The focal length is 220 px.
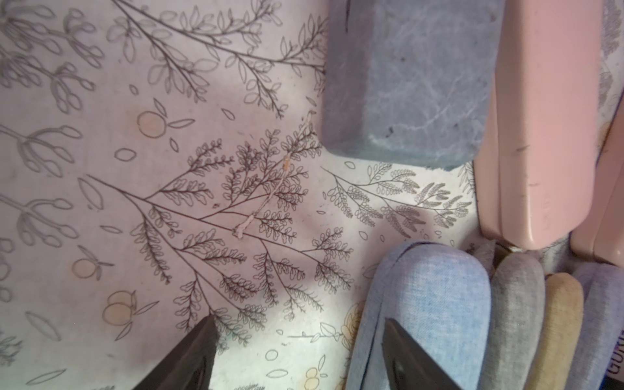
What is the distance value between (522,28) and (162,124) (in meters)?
0.162

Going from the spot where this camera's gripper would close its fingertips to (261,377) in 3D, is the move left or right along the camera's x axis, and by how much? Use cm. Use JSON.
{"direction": "left", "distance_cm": 2.2}

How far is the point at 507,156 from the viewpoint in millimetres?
120

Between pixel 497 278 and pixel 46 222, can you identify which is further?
pixel 497 278

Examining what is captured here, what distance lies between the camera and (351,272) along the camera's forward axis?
120 millimetres

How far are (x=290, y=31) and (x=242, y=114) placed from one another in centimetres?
4.0

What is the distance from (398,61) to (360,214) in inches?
2.66

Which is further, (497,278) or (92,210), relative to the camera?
(497,278)

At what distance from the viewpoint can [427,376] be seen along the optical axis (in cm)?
6.3

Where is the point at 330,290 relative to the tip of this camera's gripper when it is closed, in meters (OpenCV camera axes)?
(0.013, -0.006, 0.022)

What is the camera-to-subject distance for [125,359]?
0.288 feet

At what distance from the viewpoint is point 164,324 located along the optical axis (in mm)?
91

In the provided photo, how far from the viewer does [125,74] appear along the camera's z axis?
7.6cm

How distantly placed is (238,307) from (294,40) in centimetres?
11.4

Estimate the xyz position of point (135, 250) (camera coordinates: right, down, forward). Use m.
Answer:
(-0.065, 0.018, 0.084)

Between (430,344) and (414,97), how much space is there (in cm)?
10.0

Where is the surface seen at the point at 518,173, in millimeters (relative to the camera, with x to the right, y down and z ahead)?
(117, -14, 119)

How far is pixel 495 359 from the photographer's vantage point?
0.119 meters

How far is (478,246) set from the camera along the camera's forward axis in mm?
157

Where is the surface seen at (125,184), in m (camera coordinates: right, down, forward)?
(-0.066, -0.006, 0.080)

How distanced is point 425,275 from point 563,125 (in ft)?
0.375

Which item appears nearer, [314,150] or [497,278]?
[314,150]

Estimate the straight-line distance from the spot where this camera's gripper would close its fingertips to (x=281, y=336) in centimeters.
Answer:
2.4

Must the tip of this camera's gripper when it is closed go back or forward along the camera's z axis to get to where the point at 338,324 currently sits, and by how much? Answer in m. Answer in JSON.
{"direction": "forward", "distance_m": 0.027}

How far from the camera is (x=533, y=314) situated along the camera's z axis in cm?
12.1
